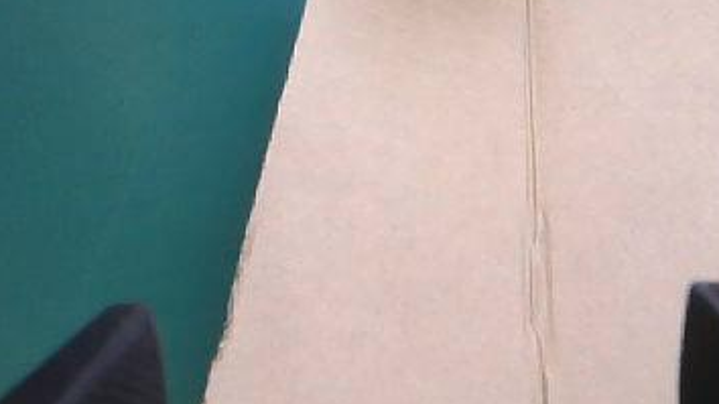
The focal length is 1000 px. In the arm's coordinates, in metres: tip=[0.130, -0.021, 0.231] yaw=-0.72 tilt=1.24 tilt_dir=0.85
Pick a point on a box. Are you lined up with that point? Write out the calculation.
Box: at (681, 175)
Going straight down, the gripper lands: below the picture
Gap right in the picture ≈ 0.100 m
Gap up in the picture ≈ 0.195 m
Picture right, in the arm's axes = (cos(yaw), sin(yaw)) = (cos(-0.72), sin(-0.72)) = (0.752, -0.659)
Picture up, in the arm's axes = (-sin(yaw), cos(yaw)) = (0.659, 0.752)
Move = gap right × picture right + gap up × picture up = 0.100 × (0.752, -0.659) + 0.195 × (0.659, 0.752) = (0.204, 0.081) m
New position = tip + move = (0.130, -0.021) + (0.204, 0.081) = (0.334, 0.060) m
Length of the move = √(0.204² + 0.081²) = 0.219 m
Lined up (within 0.02 m)? 0.219 ≥ 0.02, so no
